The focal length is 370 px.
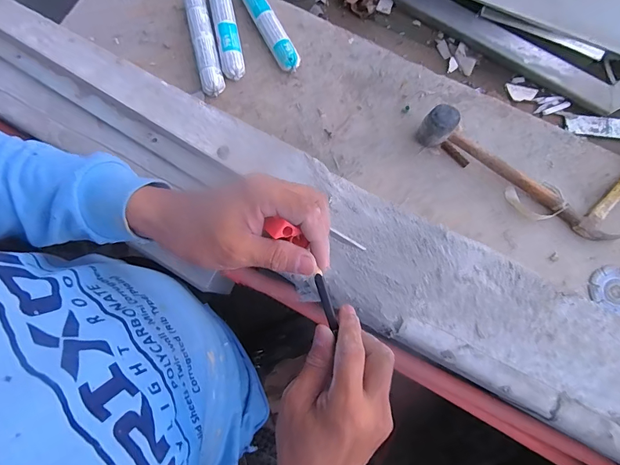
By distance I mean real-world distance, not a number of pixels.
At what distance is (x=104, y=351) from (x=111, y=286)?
72 millimetres

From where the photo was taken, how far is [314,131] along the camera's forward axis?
2.816 ft

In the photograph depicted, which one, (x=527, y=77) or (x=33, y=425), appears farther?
(x=527, y=77)

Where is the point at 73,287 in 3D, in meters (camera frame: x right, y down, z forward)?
(-0.178, 0.041, 0.278)

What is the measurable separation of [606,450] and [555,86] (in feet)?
5.46

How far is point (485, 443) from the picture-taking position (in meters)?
0.88

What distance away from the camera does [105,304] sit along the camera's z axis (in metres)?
0.29

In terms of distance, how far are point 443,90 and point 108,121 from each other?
2.366ft

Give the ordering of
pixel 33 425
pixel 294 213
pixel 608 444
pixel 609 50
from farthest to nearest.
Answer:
pixel 609 50 → pixel 608 444 → pixel 294 213 → pixel 33 425

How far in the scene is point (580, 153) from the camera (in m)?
0.81

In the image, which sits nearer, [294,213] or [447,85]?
[294,213]

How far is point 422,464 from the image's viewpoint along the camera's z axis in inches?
40.00

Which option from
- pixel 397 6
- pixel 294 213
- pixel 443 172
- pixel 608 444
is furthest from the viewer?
pixel 397 6

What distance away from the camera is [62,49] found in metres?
0.44

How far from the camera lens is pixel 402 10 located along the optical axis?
5.778 ft

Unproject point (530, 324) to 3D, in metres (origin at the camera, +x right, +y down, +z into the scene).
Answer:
(0.215, 0.089, 0.358)

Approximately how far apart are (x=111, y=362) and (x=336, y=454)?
16.7 centimetres

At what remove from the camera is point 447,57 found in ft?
5.55

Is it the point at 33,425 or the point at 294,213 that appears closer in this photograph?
the point at 33,425

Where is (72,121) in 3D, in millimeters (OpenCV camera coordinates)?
(-272, -127, 423)

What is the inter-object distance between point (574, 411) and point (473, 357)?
97 mm

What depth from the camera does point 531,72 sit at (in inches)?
62.23

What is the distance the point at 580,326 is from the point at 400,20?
1.80m
